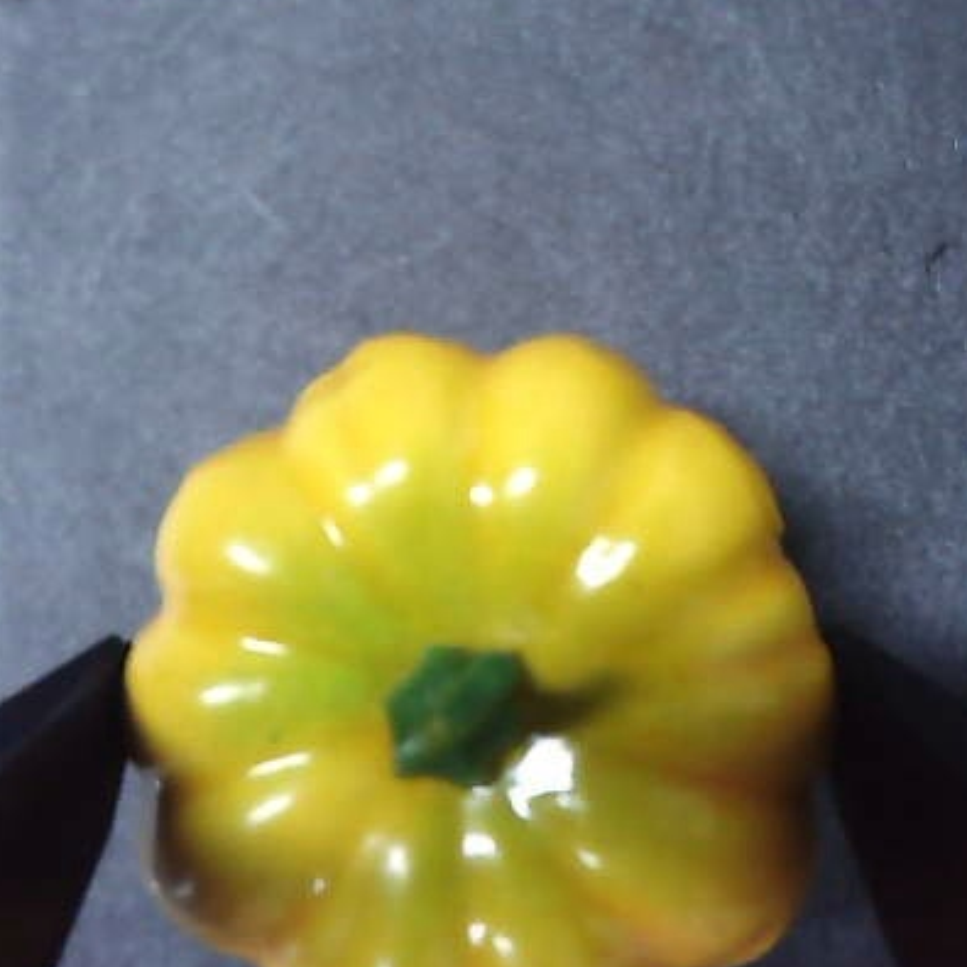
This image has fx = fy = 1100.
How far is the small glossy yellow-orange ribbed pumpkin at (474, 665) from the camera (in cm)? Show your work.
Physical size ~ 6.6 cm
Edge pixels: (130, 665), (828, 665)
Size in the image = 828 - 130 = 698 px
Distance from the camera = focal length * physical size / size in the image = 1100 * 6.6 / 698 = 10.4 cm
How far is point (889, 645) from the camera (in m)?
0.16
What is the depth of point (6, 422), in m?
0.16
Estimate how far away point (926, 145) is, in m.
0.16
